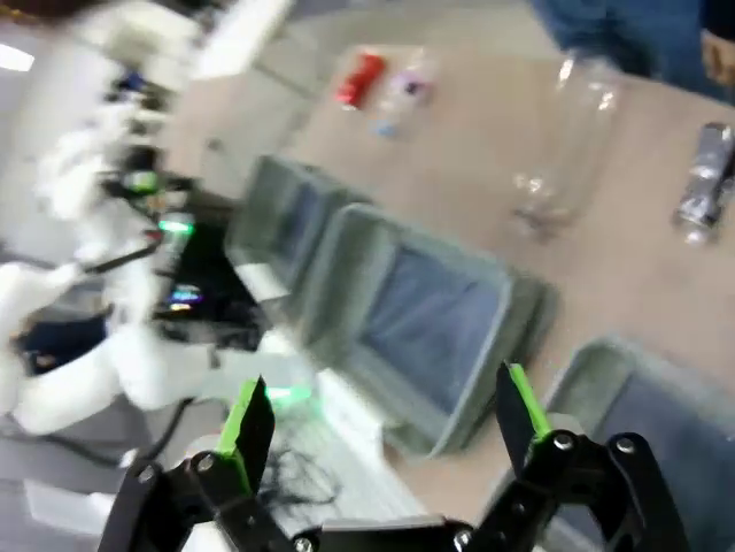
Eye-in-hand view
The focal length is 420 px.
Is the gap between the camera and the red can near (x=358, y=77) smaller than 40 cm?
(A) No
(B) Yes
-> (A)
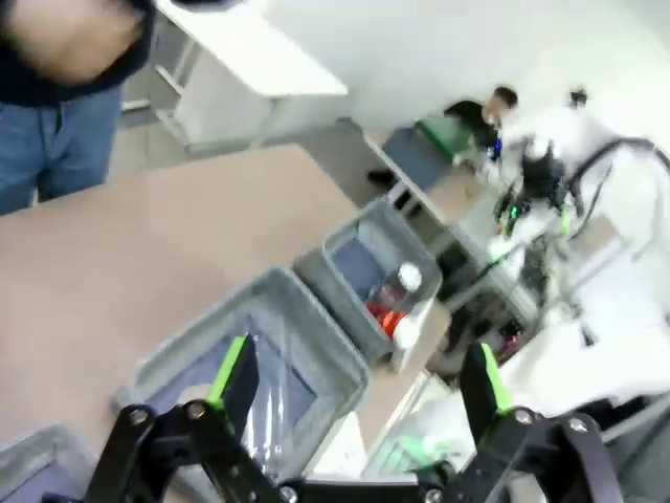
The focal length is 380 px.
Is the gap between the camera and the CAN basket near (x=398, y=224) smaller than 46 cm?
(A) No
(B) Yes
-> (A)
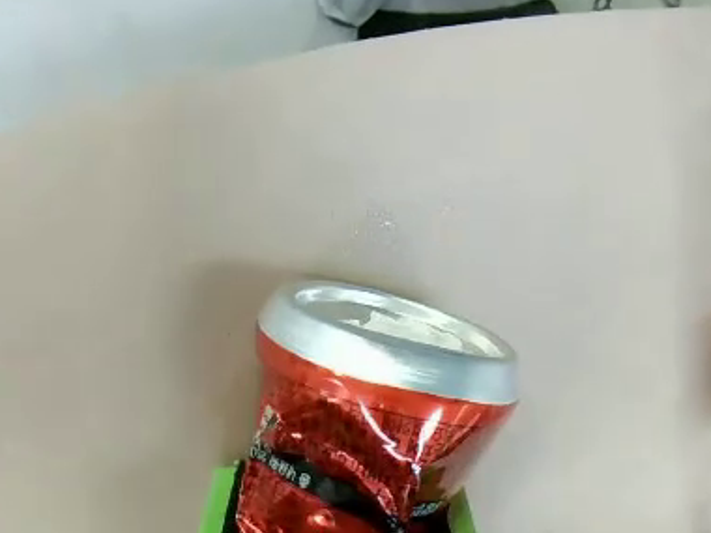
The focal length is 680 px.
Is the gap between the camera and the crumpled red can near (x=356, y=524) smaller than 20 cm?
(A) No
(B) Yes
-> (B)
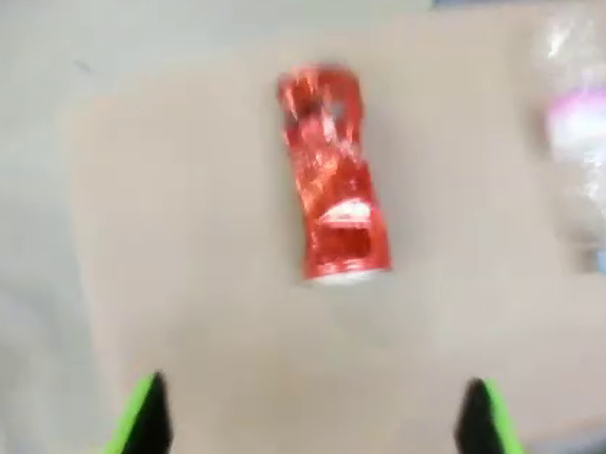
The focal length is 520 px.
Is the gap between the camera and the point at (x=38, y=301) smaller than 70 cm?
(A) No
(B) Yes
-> (A)
